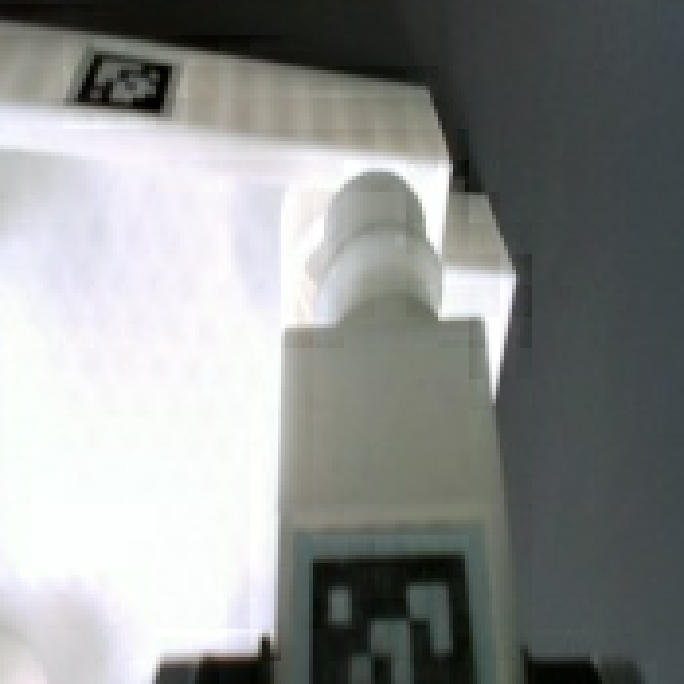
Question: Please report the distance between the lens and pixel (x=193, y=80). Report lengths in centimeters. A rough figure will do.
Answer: 16 cm

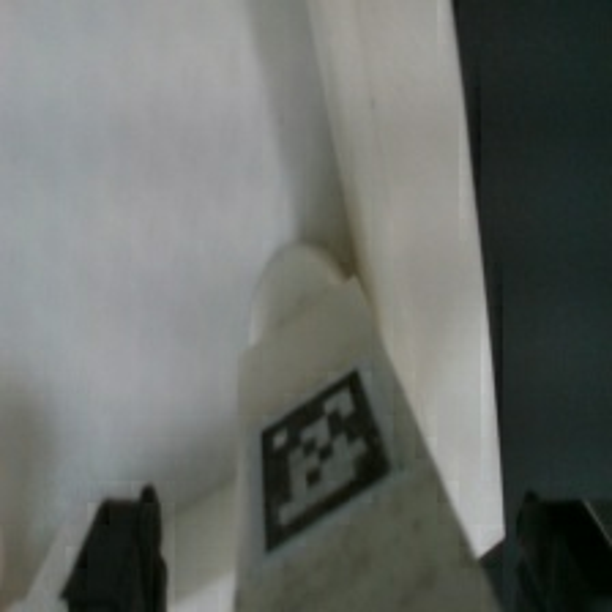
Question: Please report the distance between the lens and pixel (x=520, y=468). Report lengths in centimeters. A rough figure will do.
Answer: 16 cm

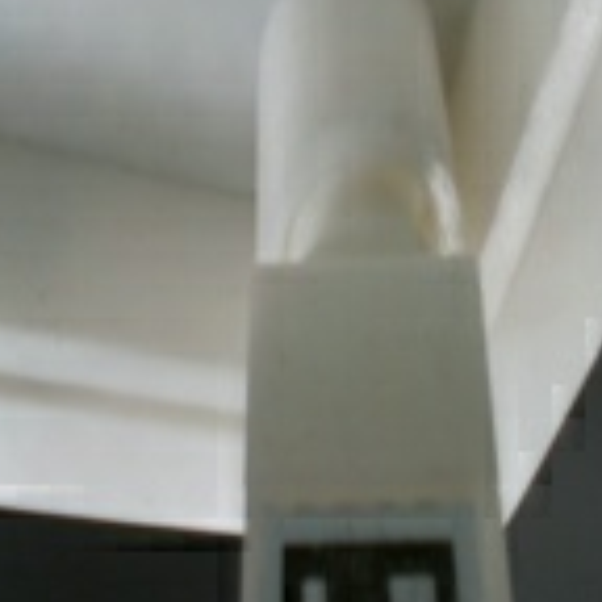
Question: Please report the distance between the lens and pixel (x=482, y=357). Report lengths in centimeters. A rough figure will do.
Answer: 8 cm

